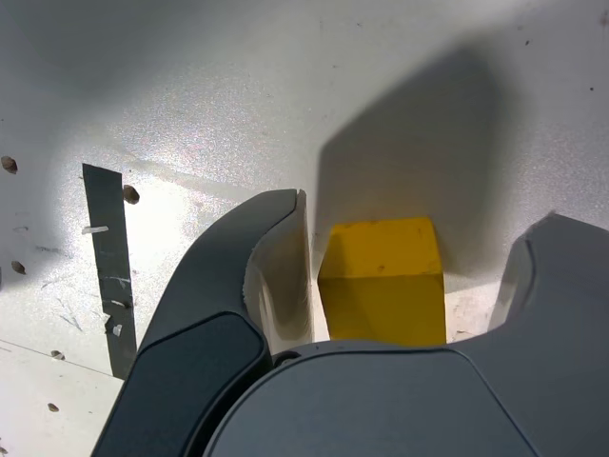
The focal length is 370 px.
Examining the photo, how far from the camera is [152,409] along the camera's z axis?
0.195 feet

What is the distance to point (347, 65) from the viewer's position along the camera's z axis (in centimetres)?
12.7

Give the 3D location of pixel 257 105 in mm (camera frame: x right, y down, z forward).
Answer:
(-17, -47, 140)

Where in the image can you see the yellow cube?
(384, 276)

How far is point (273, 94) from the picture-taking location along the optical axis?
0.450 ft

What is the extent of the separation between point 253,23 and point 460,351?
0.121 m

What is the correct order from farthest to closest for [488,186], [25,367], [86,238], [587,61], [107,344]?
[25,367] > [107,344] > [86,238] > [488,186] > [587,61]

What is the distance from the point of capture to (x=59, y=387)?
264 mm

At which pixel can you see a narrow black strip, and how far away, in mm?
[108,258], 194 mm

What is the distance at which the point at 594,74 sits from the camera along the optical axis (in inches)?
4.50

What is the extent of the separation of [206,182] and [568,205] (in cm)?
14.1

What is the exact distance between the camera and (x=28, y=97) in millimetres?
159

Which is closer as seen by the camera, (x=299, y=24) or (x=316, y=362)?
(x=316, y=362)

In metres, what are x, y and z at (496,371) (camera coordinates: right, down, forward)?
(0.029, 0.022, 0.056)

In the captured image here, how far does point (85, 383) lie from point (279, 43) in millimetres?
256

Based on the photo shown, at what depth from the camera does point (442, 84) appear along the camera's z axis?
0.407 feet

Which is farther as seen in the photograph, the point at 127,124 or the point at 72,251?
the point at 72,251

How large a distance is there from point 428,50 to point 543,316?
9.3 centimetres

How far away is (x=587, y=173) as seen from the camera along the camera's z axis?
12.8 cm
